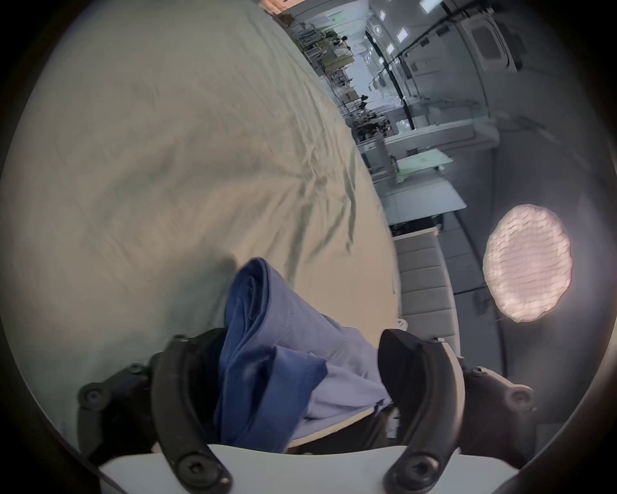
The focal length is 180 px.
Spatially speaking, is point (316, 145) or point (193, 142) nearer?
point (193, 142)

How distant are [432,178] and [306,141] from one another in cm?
410.0

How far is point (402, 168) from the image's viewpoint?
3.56m

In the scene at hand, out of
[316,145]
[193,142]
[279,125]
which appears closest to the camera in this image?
[193,142]

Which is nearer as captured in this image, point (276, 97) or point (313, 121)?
point (276, 97)

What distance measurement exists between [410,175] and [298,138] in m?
4.35

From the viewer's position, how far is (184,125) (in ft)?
0.41

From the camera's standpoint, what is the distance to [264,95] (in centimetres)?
24.7

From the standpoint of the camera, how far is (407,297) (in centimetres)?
100.6

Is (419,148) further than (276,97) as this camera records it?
Yes

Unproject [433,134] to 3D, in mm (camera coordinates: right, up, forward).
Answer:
(3885, 3521, 4107)

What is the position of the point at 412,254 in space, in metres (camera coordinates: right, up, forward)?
(0.738, -0.048, 1.177)

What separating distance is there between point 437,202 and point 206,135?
348.1 centimetres

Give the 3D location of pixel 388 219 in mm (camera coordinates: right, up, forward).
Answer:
(1390, 497, 2999)

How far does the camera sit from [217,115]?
0.16 metres

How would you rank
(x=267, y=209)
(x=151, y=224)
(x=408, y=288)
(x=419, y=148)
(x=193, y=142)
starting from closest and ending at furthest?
(x=151, y=224) < (x=193, y=142) < (x=267, y=209) < (x=408, y=288) < (x=419, y=148)

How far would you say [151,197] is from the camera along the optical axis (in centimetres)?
10.0

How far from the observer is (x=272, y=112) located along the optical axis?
0.847 feet

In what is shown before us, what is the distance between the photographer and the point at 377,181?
4.24 metres

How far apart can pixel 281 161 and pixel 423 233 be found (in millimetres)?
1338

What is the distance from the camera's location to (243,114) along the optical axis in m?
0.20

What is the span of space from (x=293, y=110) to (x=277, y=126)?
0.391 feet

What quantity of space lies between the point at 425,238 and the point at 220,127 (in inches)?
56.02
